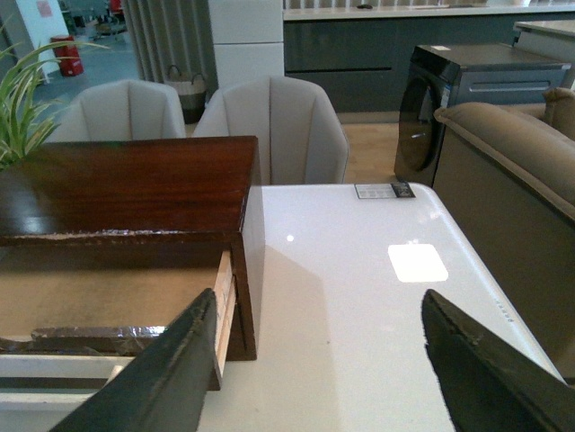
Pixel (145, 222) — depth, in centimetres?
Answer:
37.1 centimetres.
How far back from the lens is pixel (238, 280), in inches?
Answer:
The camera is 15.2 inches from pixel (238, 280).
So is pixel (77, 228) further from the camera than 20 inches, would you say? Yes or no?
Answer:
no
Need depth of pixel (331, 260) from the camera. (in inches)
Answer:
Maybe 26.1 inches.
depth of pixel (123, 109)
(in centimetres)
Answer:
Looks like 119.7 centimetres.
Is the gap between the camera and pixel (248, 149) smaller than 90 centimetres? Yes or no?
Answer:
yes
